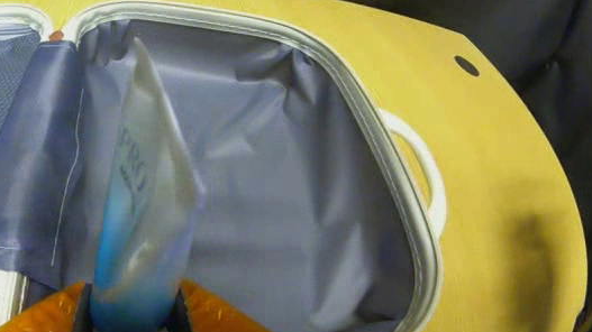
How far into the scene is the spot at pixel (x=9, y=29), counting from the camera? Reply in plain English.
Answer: Looking through the camera, the spot at pixel (x=9, y=29) is about 17.9 cm away.
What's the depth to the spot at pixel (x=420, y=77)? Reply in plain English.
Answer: The spot at pixel (x=420, y=77) sits 48.1 cm from the camera.
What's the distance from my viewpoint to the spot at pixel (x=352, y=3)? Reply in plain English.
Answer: The depth at the spot at pixel (x=352, y=3) is 55.4 cm.
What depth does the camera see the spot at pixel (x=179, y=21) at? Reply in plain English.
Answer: Along the camera's viewing axis, the spot at pixel (x=179, y=21) is 24.6 cm out.
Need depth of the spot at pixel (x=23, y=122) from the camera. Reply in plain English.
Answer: The spot at pixel (x=23, y=122) sits 13.1 cm from the camera.
